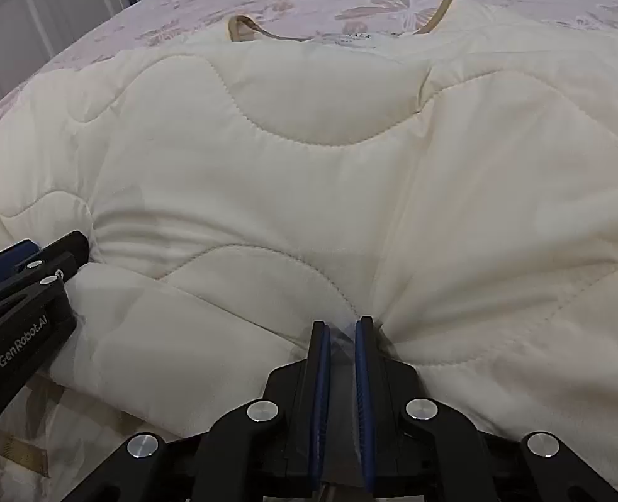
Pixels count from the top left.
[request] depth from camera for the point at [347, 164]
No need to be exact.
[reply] 12 cm
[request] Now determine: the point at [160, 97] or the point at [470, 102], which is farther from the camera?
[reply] the point at [160, 97]
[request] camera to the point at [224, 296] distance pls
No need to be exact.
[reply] 12 cm
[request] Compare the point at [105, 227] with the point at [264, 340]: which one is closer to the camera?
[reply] the point at [264, 340]
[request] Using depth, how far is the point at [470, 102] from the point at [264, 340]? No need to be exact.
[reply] 10 cm
